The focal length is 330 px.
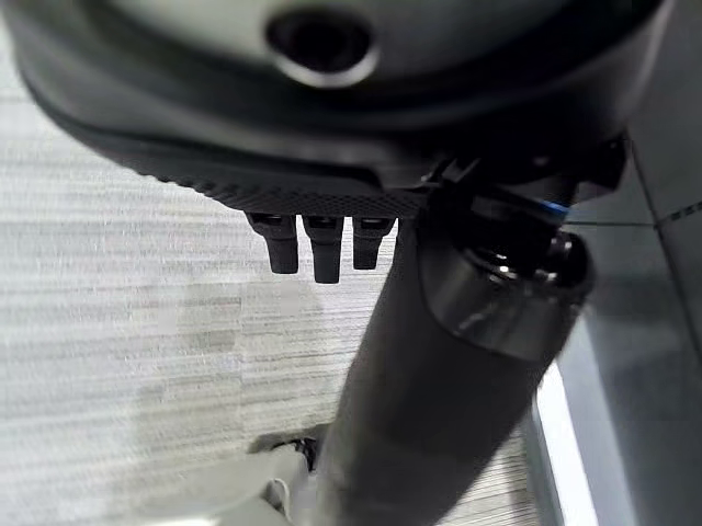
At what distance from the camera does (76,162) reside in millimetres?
581

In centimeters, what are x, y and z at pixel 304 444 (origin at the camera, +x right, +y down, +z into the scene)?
(-10.2, 27.4, 54.5)

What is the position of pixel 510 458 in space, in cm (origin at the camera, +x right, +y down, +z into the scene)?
(26.5, 33.6, 61.6)

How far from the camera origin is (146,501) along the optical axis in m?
0.481

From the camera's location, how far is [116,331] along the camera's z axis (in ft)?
1.735

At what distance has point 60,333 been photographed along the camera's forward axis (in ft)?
1.680

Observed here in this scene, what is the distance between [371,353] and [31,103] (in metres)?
0.861

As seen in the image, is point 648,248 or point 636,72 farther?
point 648,248

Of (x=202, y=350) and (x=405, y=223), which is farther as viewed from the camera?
(x=202, y=350)

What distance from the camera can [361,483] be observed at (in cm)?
8.5

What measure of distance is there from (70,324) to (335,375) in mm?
422

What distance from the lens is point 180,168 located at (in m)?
0.063

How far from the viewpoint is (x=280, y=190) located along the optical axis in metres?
0.074

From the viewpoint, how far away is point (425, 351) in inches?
2.60

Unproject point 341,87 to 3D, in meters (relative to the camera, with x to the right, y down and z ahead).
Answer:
(-0.004, -0.028, 0.050)

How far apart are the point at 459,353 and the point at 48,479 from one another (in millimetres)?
672

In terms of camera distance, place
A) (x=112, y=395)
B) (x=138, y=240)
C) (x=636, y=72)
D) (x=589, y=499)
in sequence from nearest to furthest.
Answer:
(x=636, y=72)
(x=589, y=499)
(x=112, y=395)
(x=138, y=240)

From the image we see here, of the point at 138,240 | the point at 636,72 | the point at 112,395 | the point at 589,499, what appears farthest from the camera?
the point at 138,240

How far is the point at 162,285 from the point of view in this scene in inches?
22.09

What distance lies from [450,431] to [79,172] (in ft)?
2.480

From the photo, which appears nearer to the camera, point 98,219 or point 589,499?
point 589,499

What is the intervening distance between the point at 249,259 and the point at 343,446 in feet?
1.844
